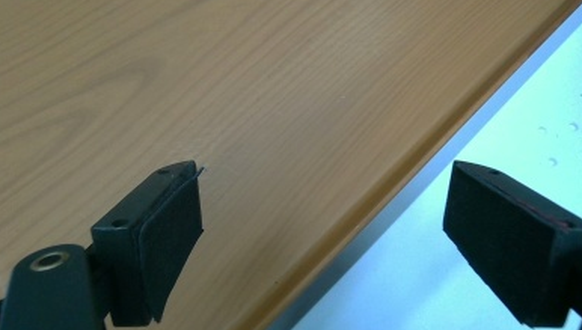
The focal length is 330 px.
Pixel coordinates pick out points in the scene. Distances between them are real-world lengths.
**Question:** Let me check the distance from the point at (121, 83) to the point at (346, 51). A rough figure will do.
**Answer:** ~4in

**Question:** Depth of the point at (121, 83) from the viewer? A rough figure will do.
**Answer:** 6in, roughly.

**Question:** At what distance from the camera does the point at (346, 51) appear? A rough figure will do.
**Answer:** The point at (346, 51) sits about 6in away.

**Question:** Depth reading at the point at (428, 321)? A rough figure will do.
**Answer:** Somewhere near 5in.

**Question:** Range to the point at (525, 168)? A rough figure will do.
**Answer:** 6in, roughly.

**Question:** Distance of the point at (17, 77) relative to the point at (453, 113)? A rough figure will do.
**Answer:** About 8in apart.

